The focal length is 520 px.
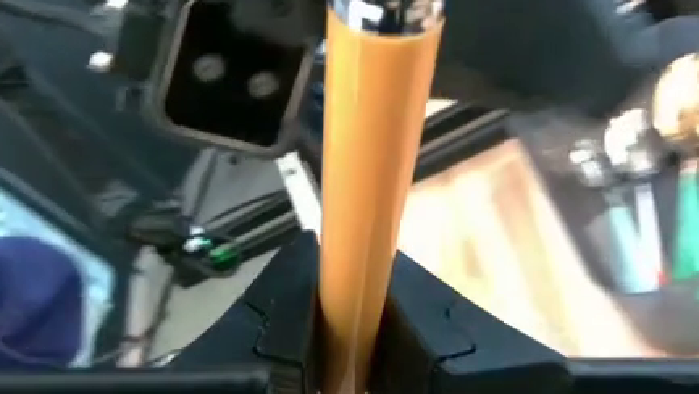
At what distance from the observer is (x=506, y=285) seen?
0.42 meters

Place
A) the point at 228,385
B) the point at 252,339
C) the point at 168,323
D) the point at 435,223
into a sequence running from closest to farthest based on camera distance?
1. the point at 228,385
2. the point at 252,339
3. the point at 435,223
4. the point at 168,323

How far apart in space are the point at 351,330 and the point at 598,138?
1.337ft

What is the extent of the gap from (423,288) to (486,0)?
6.1cm

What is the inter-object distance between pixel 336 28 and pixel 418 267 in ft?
0.17

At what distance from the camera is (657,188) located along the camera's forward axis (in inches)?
15.45

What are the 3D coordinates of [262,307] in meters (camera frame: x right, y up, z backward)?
(-0.012, -0.015, -0.073)

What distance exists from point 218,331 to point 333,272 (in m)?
0.02

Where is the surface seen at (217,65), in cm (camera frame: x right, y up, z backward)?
(-4.1, 4.0, -15.6)

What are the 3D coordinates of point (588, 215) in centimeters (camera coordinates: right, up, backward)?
(17.8, -1.3, -41.5)

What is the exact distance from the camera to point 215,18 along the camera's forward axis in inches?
5.93

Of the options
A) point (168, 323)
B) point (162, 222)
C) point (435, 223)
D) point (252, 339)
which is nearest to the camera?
point (252, 339)

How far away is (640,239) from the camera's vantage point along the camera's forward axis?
0.38 m

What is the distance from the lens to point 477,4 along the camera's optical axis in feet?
0.36

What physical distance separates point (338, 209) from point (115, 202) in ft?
2.00

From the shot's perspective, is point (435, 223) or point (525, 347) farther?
point (435, 223)

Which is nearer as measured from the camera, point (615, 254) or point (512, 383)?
point (512, 383)

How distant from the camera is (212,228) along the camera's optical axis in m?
0.71

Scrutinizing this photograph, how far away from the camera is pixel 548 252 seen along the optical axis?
1.376 feet

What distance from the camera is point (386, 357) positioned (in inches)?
3.29

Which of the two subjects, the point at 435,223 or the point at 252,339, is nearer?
the point at 252,339

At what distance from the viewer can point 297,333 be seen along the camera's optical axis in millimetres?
67
